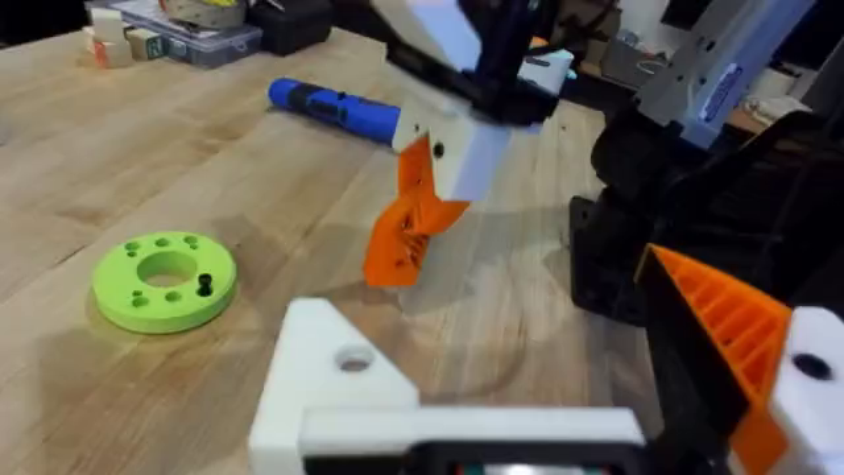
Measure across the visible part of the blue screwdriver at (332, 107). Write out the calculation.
Physical size: about 3.9 cm
Edges: (328, 124), (337, 92)
Apparent size = sqrt((337 - 328)^2 + (124 - 92)^2) = 33 px
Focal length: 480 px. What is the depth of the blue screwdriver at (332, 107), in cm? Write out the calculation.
Depth = focal length * physical size / apparent size = 480 * 3.9 / 33 = 56.7 cm
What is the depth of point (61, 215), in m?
0.377
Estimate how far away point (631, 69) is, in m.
1.757
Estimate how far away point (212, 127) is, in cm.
53.5
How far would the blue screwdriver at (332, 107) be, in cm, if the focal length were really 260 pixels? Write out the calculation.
Depth = focal length * physical size / apparent size = 260 * 3.9 / 33 = 30.7 cm
